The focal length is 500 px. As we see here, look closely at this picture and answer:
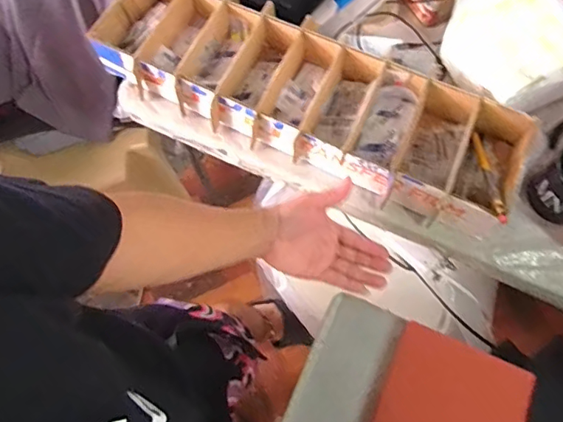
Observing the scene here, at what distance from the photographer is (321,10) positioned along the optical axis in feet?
2.579

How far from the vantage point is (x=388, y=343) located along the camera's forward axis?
1.746 ft

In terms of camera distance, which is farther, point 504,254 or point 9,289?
point 504,254

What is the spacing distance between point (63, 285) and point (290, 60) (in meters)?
0.446

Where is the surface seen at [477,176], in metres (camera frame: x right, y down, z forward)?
(0.267, -0.048, 0.685)

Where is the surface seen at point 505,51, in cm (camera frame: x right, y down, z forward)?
(29.3, -21.0, 64.2)

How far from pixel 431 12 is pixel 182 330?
588 millimetres

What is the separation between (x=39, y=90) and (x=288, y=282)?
0.666 metres

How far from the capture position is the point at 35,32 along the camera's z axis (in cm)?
99.2

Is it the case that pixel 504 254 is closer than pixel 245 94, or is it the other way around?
pixel 504 254

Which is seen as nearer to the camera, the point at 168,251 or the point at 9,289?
the point at 9,289

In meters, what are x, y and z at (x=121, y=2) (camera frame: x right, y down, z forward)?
(-0.243, -0.316, 0.732)

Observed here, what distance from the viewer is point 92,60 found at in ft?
3.366

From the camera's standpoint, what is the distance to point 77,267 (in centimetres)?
39.6

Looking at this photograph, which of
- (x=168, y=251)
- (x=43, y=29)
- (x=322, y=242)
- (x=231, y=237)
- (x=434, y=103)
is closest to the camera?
(x=168, y=251)

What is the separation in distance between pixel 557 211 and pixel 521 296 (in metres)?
0.723

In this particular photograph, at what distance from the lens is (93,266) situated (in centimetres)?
40.3

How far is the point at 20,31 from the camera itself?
0.989m

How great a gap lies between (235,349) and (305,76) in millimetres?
414

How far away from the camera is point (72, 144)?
109.9 centimetres

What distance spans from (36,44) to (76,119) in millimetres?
170

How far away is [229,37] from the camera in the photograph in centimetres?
76.2

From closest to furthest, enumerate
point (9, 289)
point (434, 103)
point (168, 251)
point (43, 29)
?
point (9, 289), point (168, 251), point (434, 103), point (43, 29)
